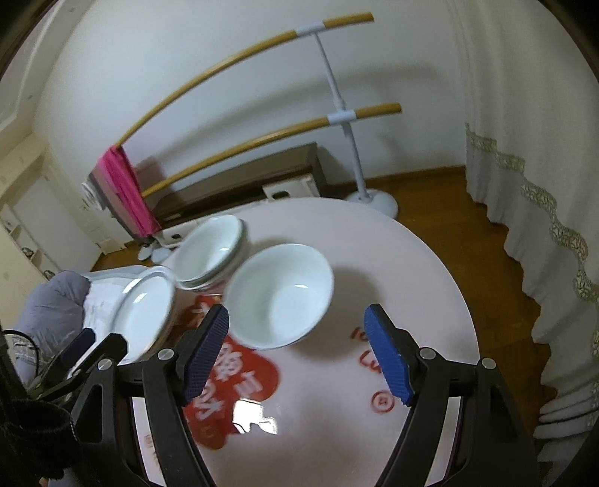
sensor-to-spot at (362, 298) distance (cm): 23.8
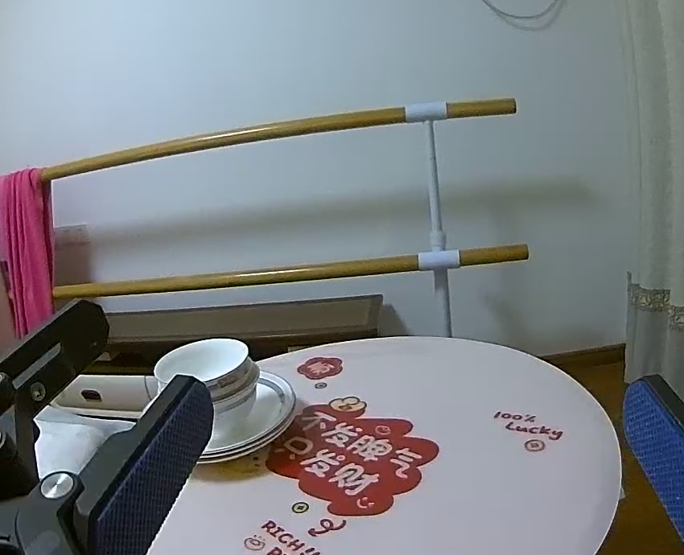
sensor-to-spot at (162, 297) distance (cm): 204.1
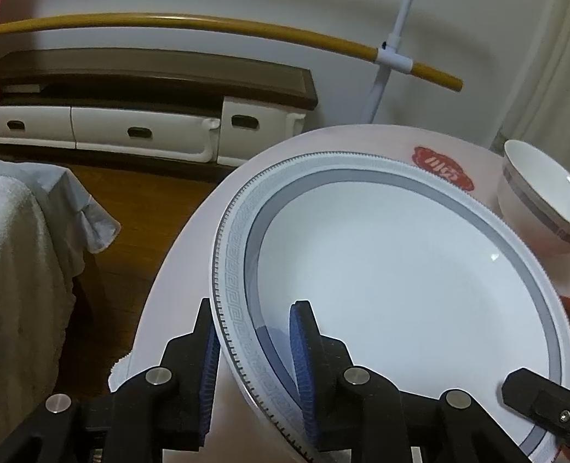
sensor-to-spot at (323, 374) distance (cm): 8.0
